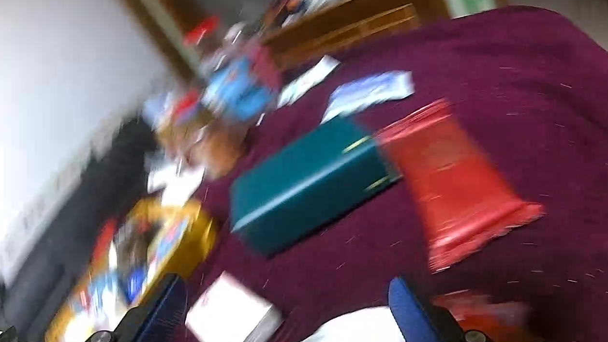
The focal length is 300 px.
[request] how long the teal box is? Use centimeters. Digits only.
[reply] 14.2
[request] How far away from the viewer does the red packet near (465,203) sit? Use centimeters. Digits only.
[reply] 17.7
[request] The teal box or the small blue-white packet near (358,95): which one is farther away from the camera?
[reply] small blue-white packet
